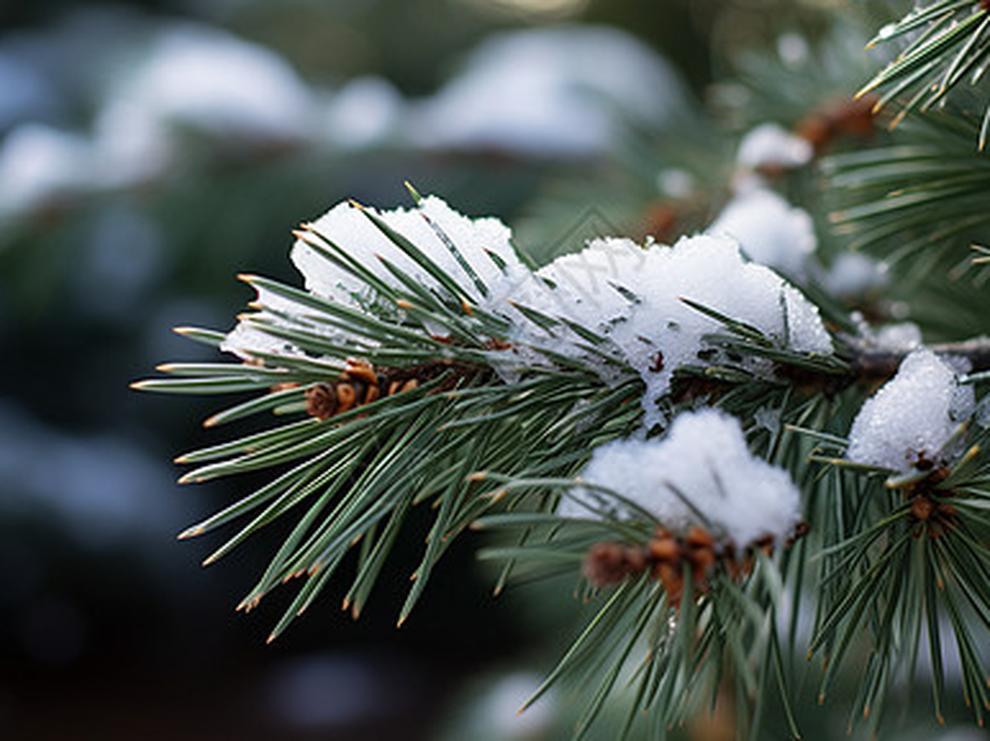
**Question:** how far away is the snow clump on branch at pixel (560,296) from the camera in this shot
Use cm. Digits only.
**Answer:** 31.9

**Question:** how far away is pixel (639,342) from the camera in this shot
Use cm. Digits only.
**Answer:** 31.9

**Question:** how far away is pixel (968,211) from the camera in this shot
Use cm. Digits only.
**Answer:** 40.6

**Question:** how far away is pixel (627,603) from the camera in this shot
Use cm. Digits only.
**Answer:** 30.3

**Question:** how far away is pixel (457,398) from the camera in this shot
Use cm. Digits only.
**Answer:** 32.0

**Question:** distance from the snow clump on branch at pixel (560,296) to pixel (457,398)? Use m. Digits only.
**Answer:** 0.031

